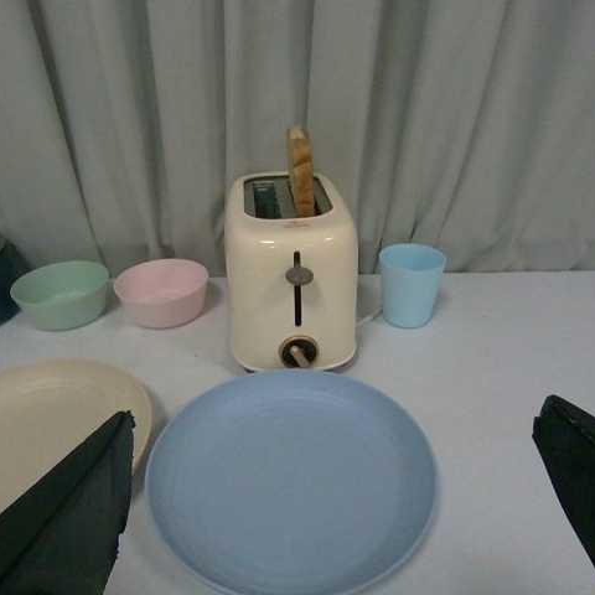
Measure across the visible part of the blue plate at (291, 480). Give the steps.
Real size ~ 22.2 cm
Edge pixels: (145, 482), (435, 482)
Size in pixels = 435 - 145 = 290 px
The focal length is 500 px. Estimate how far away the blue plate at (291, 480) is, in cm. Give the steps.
Distance from the camera = focal length * real size / size in pixels = 500 * 22.2 / 290 = 38.3 cm
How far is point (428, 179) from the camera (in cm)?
62.1
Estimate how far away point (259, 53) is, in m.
0.550
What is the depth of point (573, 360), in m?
0.537
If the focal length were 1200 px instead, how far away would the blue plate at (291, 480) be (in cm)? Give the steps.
Distance from the camera = focal length * real size / size in pixels = 1200 * 22.2 / 290 = 91.9 cm
